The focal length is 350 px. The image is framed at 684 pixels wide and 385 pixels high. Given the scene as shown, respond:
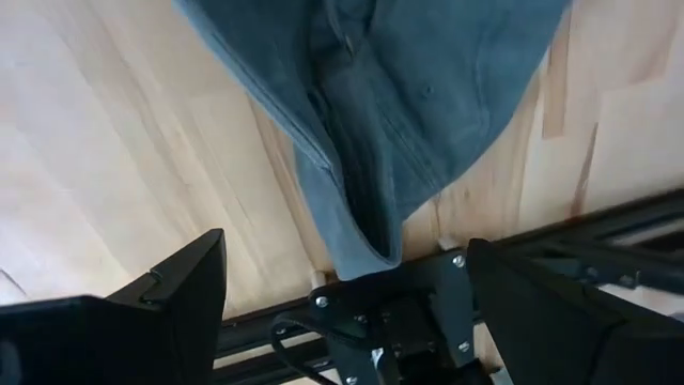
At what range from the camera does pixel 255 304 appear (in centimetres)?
27.5

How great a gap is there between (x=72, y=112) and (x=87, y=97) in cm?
1.3

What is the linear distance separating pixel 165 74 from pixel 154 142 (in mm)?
41

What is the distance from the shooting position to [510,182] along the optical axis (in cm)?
26.1

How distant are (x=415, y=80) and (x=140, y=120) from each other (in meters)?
0.160

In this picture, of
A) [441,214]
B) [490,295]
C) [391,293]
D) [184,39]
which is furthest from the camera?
[441,214]

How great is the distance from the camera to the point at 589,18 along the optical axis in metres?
0.211

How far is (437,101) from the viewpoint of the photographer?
0.684 ft

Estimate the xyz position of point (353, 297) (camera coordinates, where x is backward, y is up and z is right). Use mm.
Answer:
(-216, -64, 5)

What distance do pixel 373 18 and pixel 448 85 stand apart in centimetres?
5.8

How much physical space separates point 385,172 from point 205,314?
0.480 feet

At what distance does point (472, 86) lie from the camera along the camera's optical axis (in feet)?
0.684

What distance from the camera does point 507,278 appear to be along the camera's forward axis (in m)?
0.083

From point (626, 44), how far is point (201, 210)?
29.9 centimetres

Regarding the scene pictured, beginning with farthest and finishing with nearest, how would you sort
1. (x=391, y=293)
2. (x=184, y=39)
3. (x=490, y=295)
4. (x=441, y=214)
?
(x=441, y=214) → (x=391, y=293) → (x=184, y=39) → (x=490, y=295)

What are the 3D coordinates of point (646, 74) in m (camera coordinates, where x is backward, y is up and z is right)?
(-0.237, 0.084, 0.208)

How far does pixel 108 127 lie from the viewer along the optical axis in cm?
19.5

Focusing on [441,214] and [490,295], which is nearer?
[490,295]

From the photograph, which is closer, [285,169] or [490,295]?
[490,295]

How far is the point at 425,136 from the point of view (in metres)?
0.219

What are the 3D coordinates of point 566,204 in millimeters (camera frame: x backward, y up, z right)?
(-281, -7, 182)

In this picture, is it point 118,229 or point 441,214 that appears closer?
point 118,229

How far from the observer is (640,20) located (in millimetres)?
218
